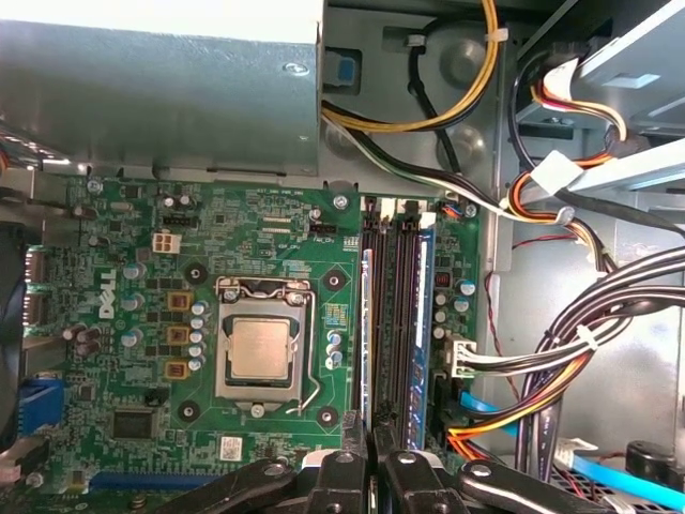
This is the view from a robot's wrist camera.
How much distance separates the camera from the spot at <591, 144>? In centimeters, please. About 24.9 centimeters.
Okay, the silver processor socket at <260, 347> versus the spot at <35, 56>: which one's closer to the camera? The spot at <35, 56>.
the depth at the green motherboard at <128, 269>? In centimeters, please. About 22.2 centimeters.
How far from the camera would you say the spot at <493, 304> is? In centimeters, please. About 25.3 centimeters.
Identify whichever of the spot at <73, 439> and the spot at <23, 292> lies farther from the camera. The spot at <73, 439>.
